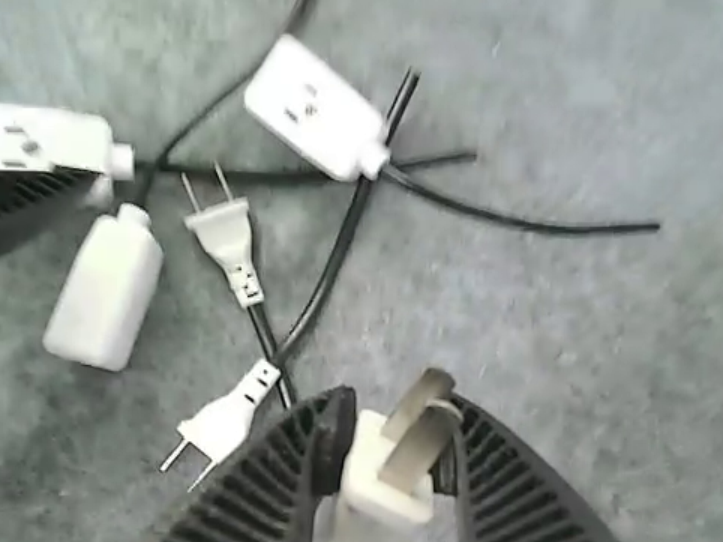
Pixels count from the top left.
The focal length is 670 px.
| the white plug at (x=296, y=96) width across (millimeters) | 31 |
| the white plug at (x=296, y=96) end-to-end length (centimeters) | 5.8 |
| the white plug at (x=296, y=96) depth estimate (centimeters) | 25.1 |
